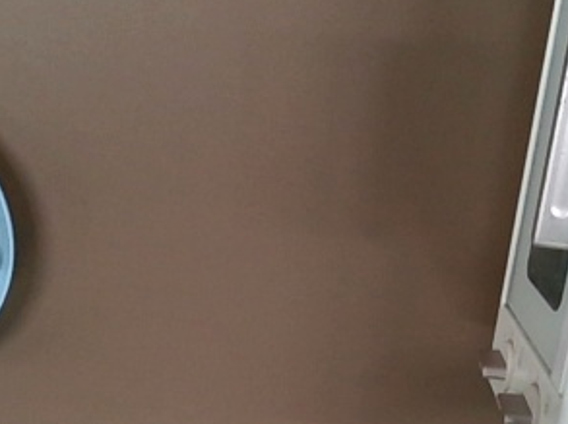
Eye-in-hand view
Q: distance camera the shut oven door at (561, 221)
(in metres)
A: 0.380 m
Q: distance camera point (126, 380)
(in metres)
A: 0.617 m
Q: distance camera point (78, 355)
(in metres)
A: 0.615 m
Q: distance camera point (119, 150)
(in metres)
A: 0.579 m
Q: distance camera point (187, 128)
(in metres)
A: 0.573 m
